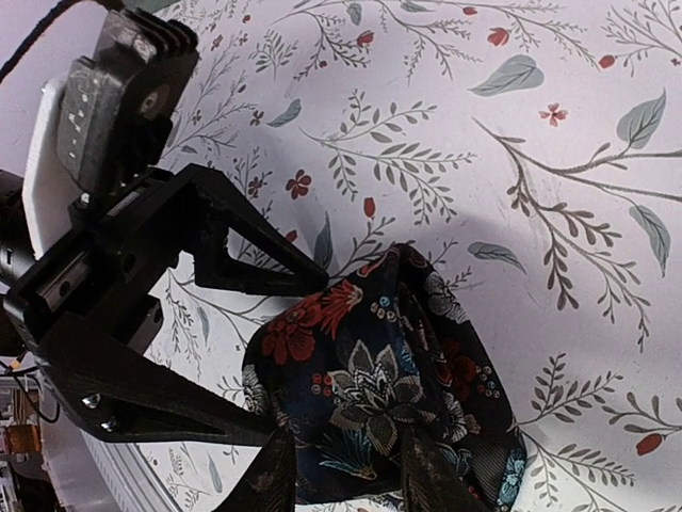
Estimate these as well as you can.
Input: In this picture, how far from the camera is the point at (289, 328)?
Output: It's about 11.9 centimetres away.
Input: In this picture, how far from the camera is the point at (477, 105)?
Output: It's about 14.3 centimetres away.
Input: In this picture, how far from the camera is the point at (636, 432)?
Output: It's about 9.1 centimetres away.
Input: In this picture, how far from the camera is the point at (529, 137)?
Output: It's about 13.0 centimetres away.
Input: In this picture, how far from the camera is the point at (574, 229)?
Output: It's about 11.6 centimetres away.
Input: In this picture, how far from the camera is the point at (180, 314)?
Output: It's about 24.6 centimetres away.
